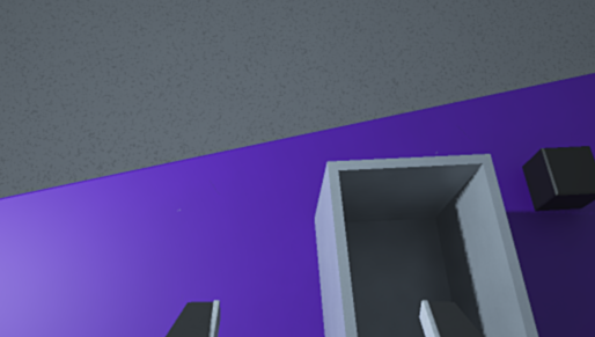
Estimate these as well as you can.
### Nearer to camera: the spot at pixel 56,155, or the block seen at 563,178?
The block seen at 563,178

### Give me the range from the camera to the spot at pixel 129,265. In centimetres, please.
About 30.0 centimetres

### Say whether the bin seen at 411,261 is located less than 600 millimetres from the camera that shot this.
Yes

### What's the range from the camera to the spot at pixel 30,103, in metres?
About 1.123 metres

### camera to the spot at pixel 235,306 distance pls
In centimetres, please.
About 29.4 centimetres

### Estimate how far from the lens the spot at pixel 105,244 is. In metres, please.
About 0.304 metres

